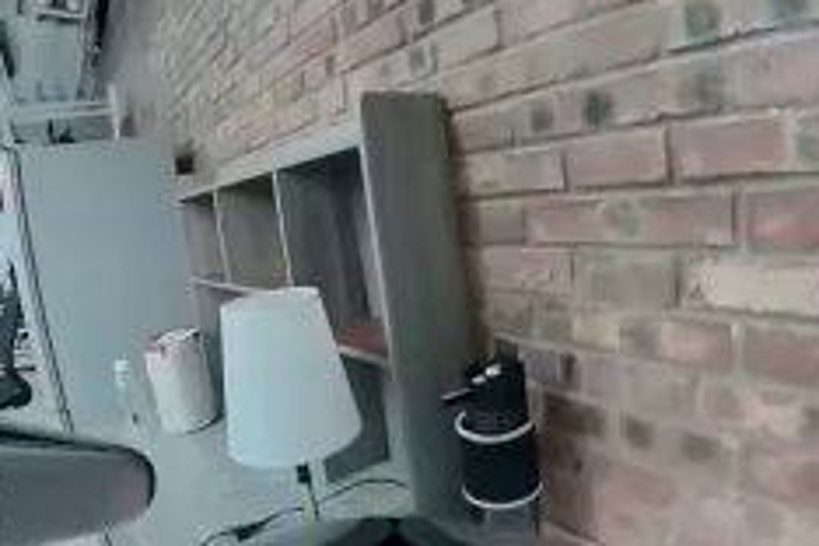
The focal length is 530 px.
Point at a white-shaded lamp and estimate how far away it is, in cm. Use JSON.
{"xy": [292, 411], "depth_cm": 54.6}
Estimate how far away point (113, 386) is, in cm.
151.6
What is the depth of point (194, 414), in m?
1.139
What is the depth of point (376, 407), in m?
0.904
